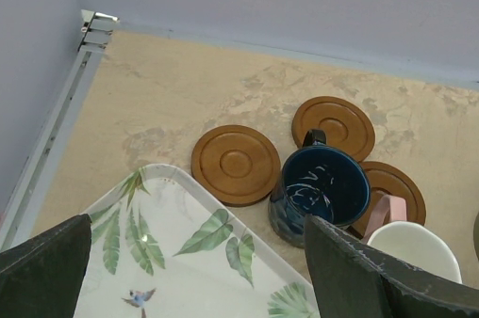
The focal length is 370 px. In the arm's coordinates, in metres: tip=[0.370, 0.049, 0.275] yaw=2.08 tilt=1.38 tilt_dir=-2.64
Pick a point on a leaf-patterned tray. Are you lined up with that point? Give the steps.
Leaf-patterned tray: pixel (184, 289)
Where the gripper would land if it went straight down: (188, 316)
Gap right in the image ≈ -0.006 m
Gap up in the image ≈ 0.026 m
Image right, in the arm's axes = (cos(yaw), sin(yaw)) = (cos(2.08), sin(2.08)) = (-0.487, 0.873)
Image up, in the arm's axes = (-sin(yaw), cos(yaw)) = (-0.873, -0.487)
Move = gap right × image right + gap up × image up = -0.006 × (-0.487, 0.873) + 0.026 × (-0.873, -0.487) = (-0.020, -0.018) m
Target = tip + move = (0.370, 0.049) + (-0.020, -0.018) = (0.350, 0.031) m
Length of the move = √((-0.020)² + (-0.018)²) = 0.027 m
Lined up (within 0.02 m)? 0.027 ≥ 0.02, so no
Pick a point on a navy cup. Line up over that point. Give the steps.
Navy cup: pixel (322, 182)
Where the gripper would land if it went straight down: (188, 316)
Gap right in the image ≈ 0.142 m
Gap up in the image ≈ 0.135 m
Image right, in the arm's axes = (cos(yaw), sin(yaw)) = (cos(2.08), sin(2.08)) = (-0.487, 0.873)
Image up, in the arm's axes = (-sin(yaw), cos(yaw)) = (-0.873, -0.487)
Move = gap right × image right + gap up × image up = 0.142 × (-0.487, 0.873) + 0.135 × (-0.873, -0.487) = (-0.187, 0.058) m
Target = tip + move = (0.370, 0.049) + (-0.187, 0.058) = (0.183, 0.107) m
Length of the move = √((-0.187)² + 0.058²) = 0.196 m
Lined up before the move (within 0.02 m)? 0.196 ≥ 0.02, so no
